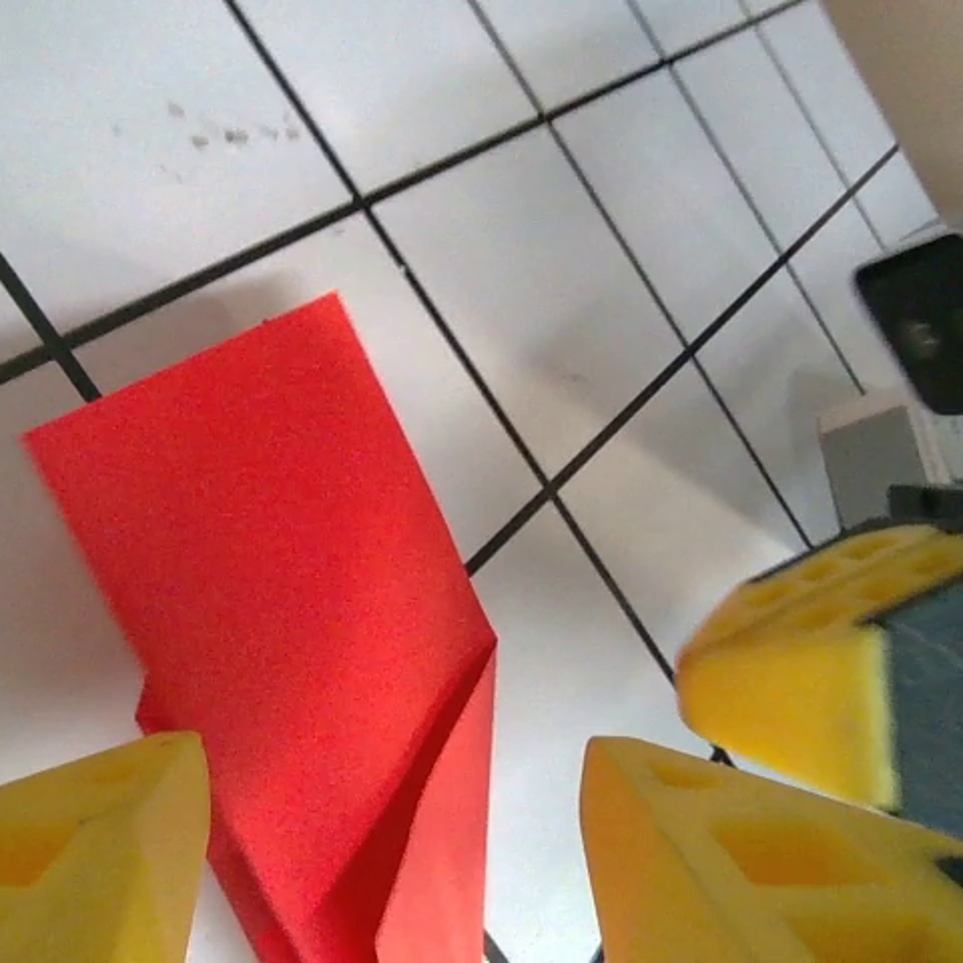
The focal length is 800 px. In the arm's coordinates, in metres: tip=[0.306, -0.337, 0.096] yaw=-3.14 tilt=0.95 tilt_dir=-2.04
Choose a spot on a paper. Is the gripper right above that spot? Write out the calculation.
Paper: at (285, 602)
Spot straight below the gripper: (218, 774)
Error right in the image: about 0.011 m
Error up in the image: about 0.032 m
Image right, in the arm's axes = (cos(yaw), sin(yaw)) = (cos(-3.14), sin(-3.14)) = (-1.000, -0.002)
Image up, in the arm's axes = (-sin(yaw), cos(yaw)) = (0.002, -1.000)
Move = error right * image right + error up * image up = 0.011 * (-1.000, -0.002) + 0.032 * (0.002, -1.000) = (-0.011, -0.032) m
Target = tip + move = (0.306, -0.337) + (-0.011, -0.032) = (0.295, -0.369) m
Distance to move = sqrt((-0.011)^2 + (-0.032)^2) = 0.034 m
Lined up (within 0.02 m)? 0.034 >= 0.02, so no
